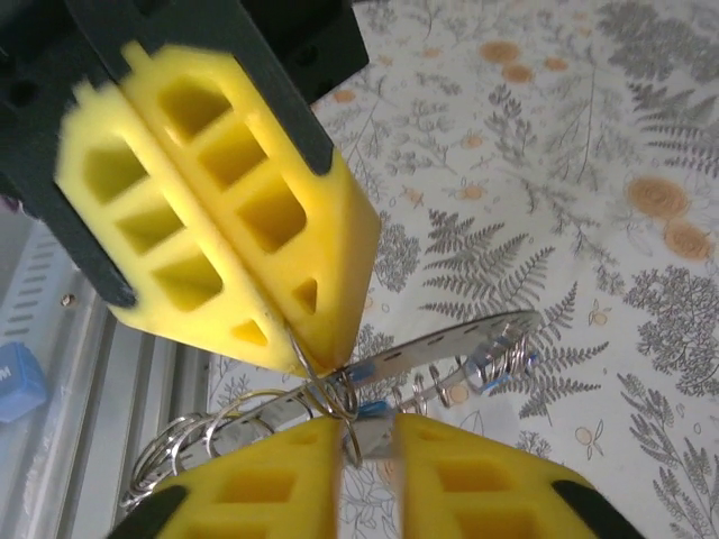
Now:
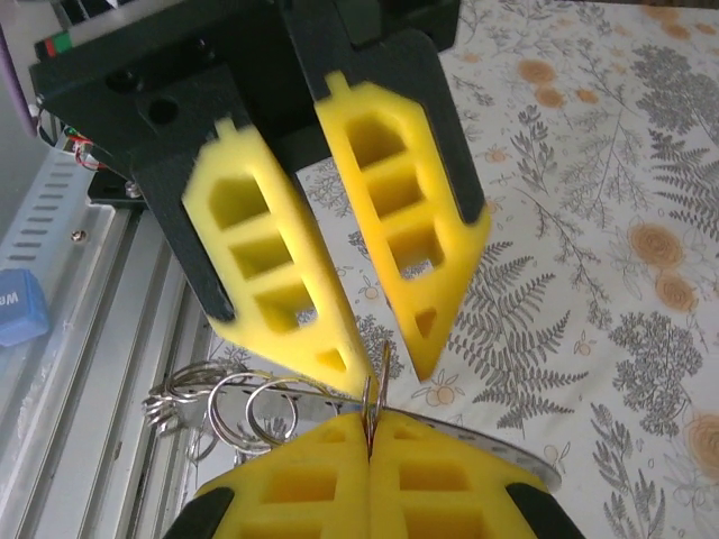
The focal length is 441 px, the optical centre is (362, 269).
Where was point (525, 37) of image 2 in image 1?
[482, 22]
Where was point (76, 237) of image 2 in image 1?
[66, 302]
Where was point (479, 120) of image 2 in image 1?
[448, 110]
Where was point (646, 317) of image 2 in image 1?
[661, 272]
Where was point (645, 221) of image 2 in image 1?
[640, 175]
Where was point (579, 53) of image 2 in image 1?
[540, 25]
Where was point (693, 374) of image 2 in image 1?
out of view
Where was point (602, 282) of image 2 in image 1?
[606, 245]
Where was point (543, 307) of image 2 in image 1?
[547, 283]
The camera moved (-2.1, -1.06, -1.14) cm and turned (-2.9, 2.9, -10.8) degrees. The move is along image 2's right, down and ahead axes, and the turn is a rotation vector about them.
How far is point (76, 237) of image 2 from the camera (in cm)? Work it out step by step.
In image 1: (66, 302)
Lens distortion: small
Without the rotation = (66, 302) rotated by (2.9, -2.9, 10.8) degrees = (33, 220)
Parallax in x = 33 − 76 = -43 px
Pixels from centre = 33 − 362 = -329 px
Depth = (focal length × move right − pixels from centre × move ahead) ÷ parallax = (441 × (-2.1) − (-329) × (-1.14)) ÷ (-43) = (-926.1 − 375.06) ÷ (-43) = -1301.16 ÷ (-43) = 30.3 cm
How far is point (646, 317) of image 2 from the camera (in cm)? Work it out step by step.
In image 1: (661, 272)
Lens distortion: small
Without the rotation = (661, 272) rotated by (2.9, -2.9, 10.8) degrees = (625, 302)
Parallax in x = 625 − 646 = -21 px
Pixels from centre = 625 − 362 = 263 px
Depth = (focal length × move right − pixels from centre × move ahead) ÷ parallax = (441 × (-2.1) − 263 × (-1.14)) ÷ (-21) = (-926.1 − (-299.82)) ÷ (-21) = -626.28 ÷ (-21) = 29.8 cm
